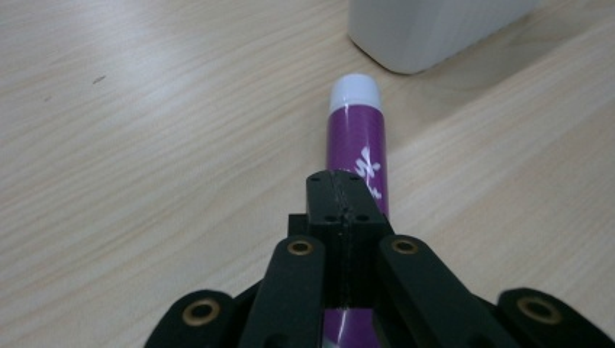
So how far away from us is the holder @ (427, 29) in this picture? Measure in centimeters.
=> 17.9 cm from the camera.
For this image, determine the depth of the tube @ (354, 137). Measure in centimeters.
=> It's roughly 14.8 cm from the lens.
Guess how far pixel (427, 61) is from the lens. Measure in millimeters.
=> 198 mm from the camera.
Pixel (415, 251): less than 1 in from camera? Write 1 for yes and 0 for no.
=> 0
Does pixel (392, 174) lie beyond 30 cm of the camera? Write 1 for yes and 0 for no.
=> 0
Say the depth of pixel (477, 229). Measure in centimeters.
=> Estimated at 15.3 cm.
